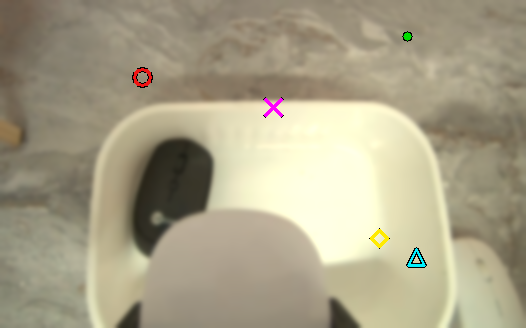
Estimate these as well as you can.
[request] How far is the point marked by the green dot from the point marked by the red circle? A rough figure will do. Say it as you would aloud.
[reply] two hundred seventy-four millimetres
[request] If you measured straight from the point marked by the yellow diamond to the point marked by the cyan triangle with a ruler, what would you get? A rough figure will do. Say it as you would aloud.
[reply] thirty-eight millimetres
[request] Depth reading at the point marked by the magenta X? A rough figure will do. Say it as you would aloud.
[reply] one hundred ninety-nine millimetres
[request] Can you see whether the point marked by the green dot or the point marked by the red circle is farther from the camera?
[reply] the point marked by the green dot
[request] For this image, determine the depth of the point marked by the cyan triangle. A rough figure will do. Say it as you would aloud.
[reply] two hundred twenty-two millimetres
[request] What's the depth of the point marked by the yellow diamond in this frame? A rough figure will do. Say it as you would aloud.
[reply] two hundred fifty-eight millimetres
